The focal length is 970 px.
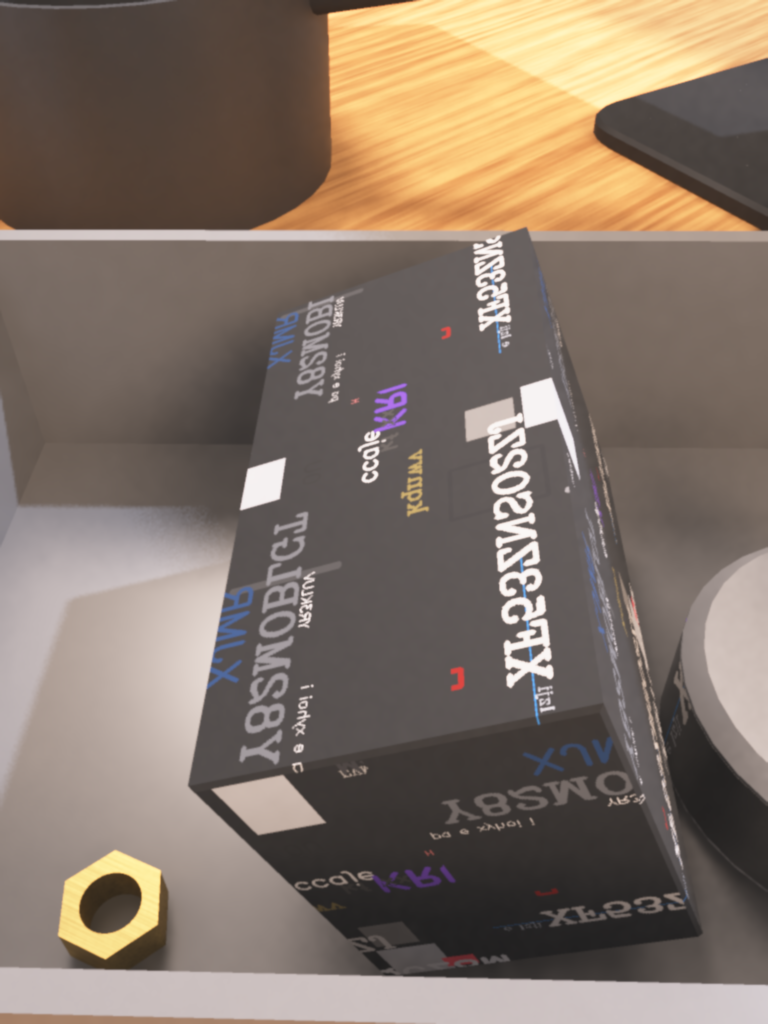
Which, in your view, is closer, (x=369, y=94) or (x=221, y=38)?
(x=221, y=38)

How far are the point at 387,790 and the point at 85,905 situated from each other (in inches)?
3.62

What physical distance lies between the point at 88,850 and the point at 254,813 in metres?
0.084

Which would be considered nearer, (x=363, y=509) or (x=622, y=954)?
(x=363, y=509)

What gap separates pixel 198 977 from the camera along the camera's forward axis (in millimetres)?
124

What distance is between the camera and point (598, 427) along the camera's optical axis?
11.88 inches

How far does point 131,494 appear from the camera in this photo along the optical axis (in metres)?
0.295

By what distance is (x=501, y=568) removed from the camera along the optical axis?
149 millimetres

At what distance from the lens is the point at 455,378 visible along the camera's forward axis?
0.188m

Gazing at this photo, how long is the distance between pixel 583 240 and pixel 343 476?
11.8 cm

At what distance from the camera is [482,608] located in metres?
0.145

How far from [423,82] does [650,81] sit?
0.409 feet

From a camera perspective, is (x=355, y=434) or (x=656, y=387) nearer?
(x=355, y=434)

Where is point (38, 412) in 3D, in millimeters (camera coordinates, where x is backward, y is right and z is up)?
(-304, -108, 31)

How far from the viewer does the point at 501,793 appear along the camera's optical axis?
14.1 cm

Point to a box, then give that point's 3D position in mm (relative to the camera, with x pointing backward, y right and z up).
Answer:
(441, 636), at (-145, 9, -19)

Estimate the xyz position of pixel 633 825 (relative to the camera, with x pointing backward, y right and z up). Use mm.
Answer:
(-147, 38, -48)

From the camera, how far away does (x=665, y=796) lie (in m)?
0.176
